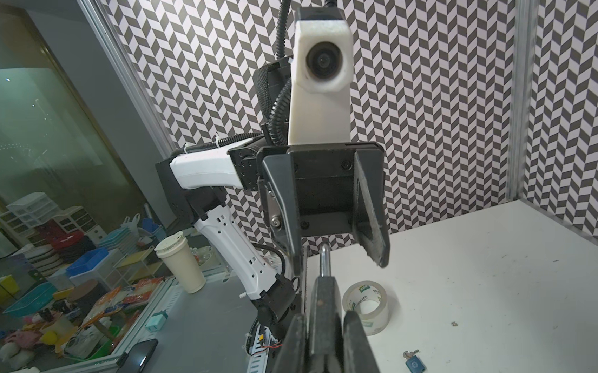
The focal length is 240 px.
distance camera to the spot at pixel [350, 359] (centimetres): 6.2
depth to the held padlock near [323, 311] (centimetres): 8.2
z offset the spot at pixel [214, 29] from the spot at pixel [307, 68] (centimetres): 47.5
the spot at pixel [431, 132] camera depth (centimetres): 68.3
